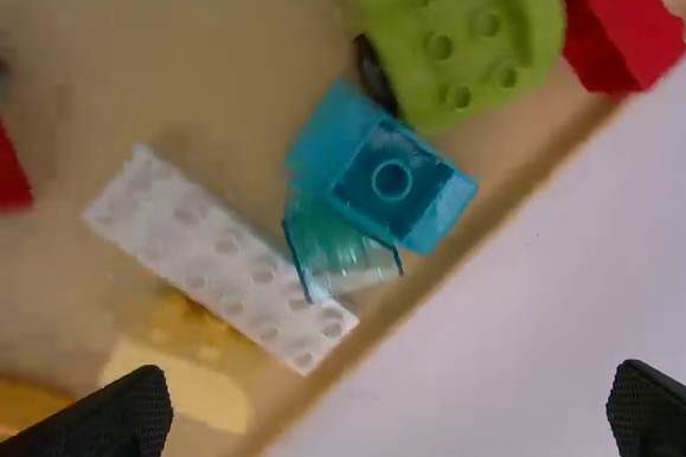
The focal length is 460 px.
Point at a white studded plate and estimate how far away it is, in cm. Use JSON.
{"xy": [161, 218], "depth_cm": 15.4}
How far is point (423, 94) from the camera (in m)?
0.144
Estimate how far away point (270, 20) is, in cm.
15.0
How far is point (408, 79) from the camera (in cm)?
14.1
